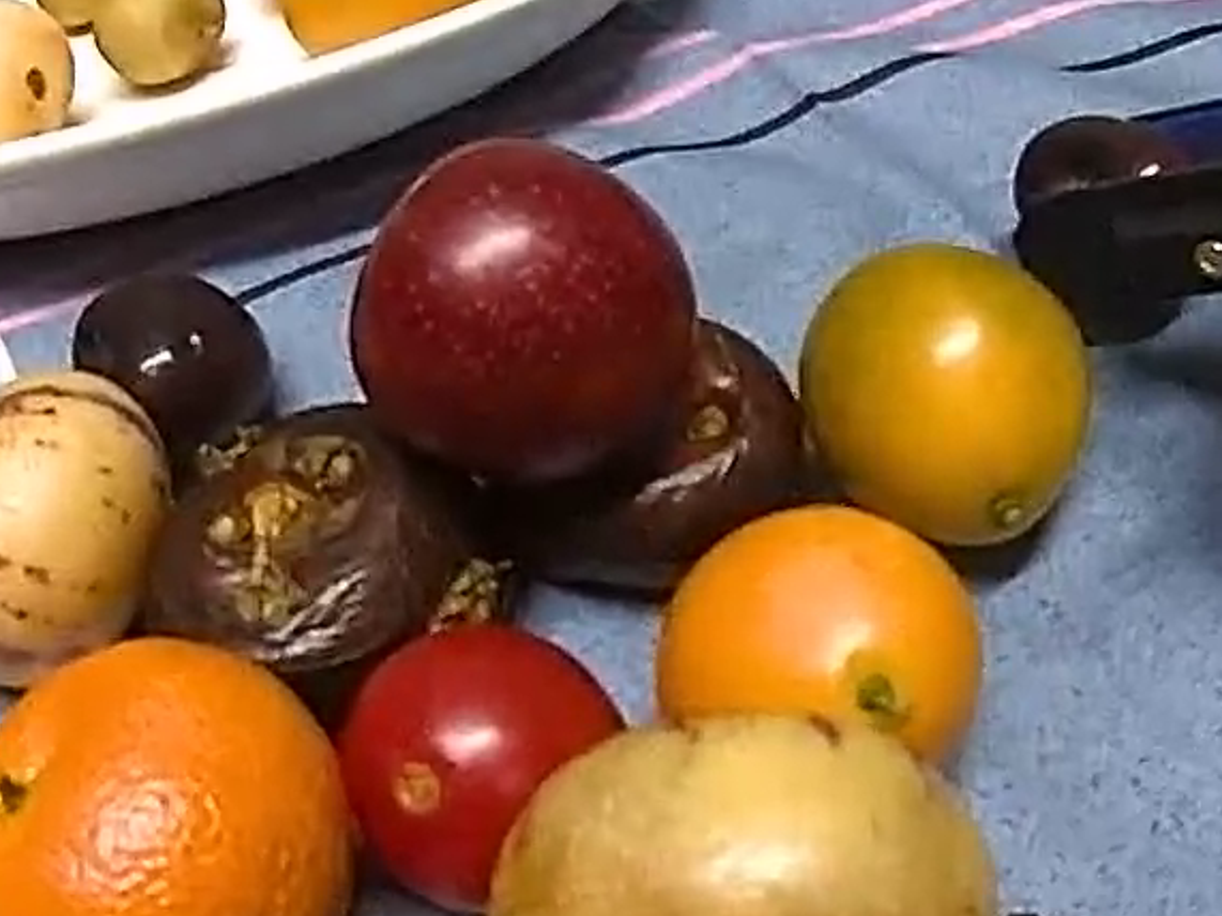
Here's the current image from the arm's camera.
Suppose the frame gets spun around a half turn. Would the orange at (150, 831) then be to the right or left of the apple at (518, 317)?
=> right
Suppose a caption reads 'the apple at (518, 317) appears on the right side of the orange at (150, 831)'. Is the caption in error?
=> no
